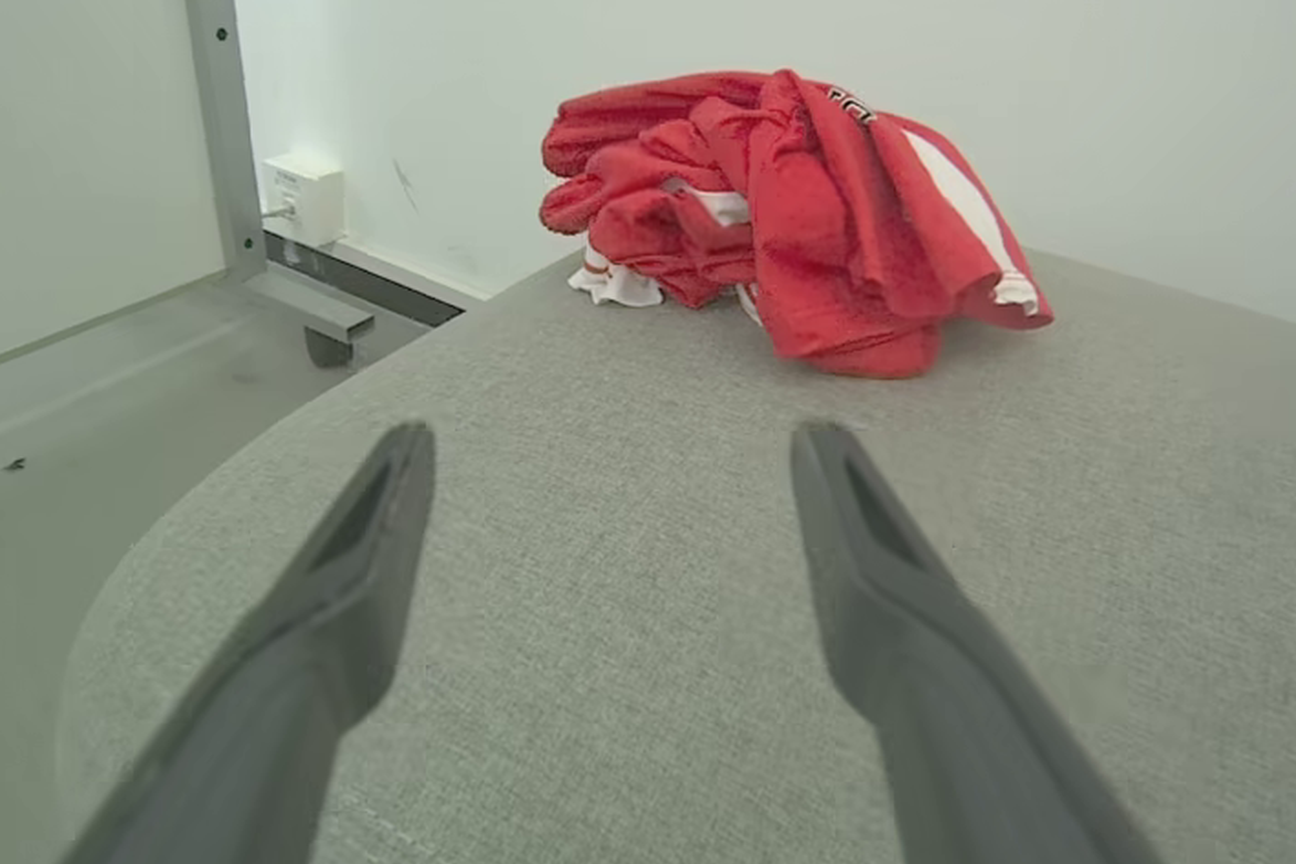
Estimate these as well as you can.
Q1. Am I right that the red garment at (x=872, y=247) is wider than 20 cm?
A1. no

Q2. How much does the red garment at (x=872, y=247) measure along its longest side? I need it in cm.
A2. 26.7 cm

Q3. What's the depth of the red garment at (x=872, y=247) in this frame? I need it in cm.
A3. 33.0 cm

